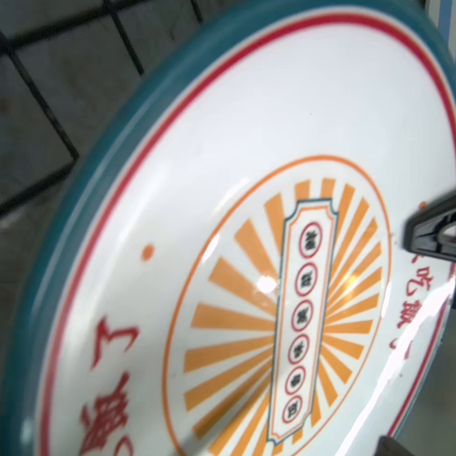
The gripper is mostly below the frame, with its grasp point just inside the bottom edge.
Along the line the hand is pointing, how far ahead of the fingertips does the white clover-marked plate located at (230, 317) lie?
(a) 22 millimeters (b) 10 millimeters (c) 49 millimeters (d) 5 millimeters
(a) 22 millimeters
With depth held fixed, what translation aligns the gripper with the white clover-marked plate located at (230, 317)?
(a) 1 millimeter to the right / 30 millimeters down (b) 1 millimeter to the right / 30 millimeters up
(b) 1 millimeter to the right / 30 millimeters up
